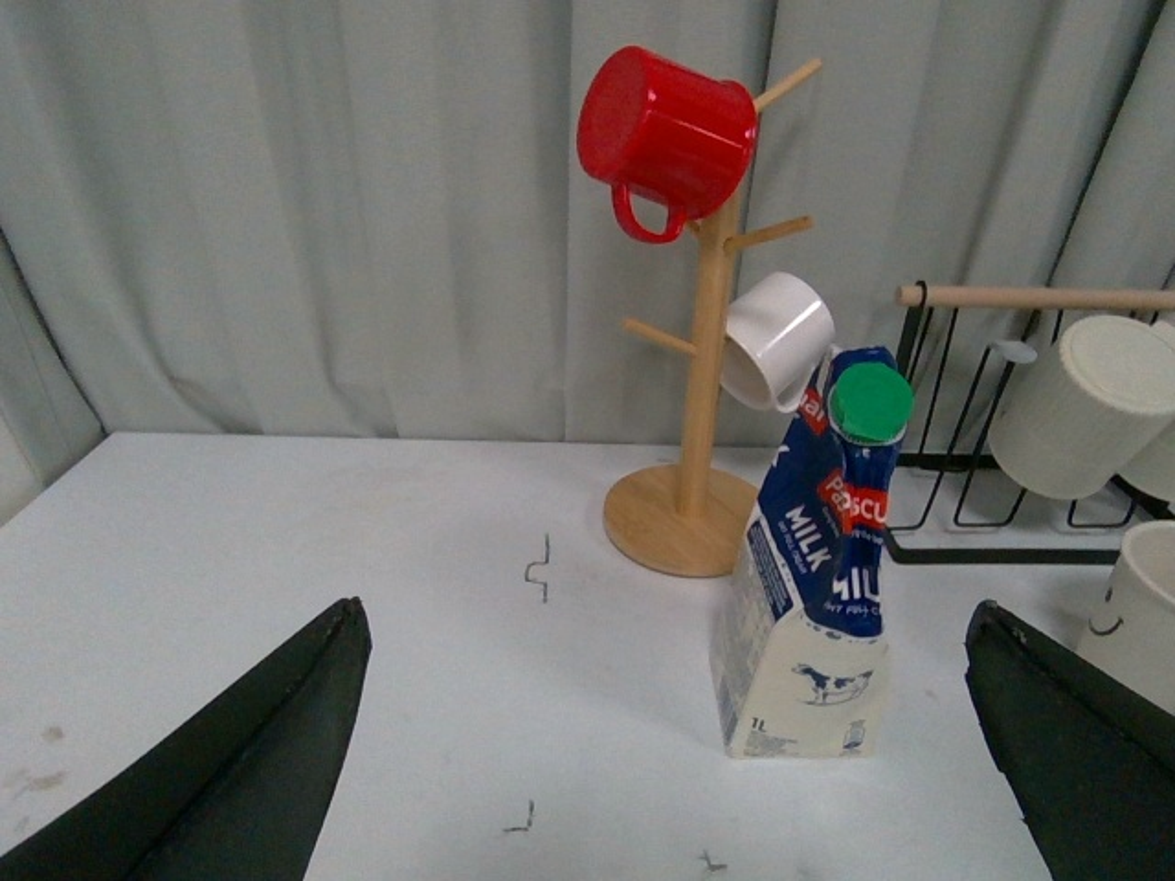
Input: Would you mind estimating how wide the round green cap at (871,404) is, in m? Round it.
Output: That'd be about 0.03 meters.
